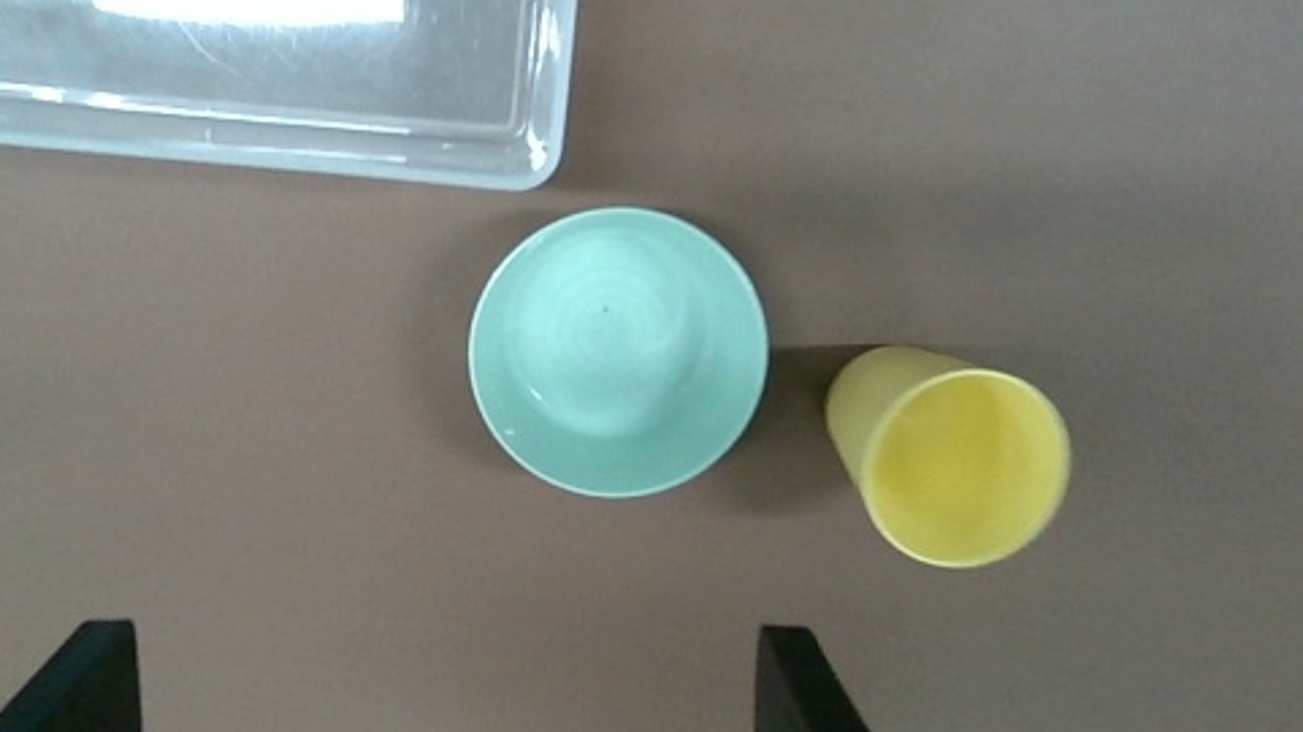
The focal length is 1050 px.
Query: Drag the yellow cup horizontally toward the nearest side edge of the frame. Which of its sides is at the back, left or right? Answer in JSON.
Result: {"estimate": "left"}
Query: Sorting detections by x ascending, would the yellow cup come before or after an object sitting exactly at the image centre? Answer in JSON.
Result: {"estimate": "after"}
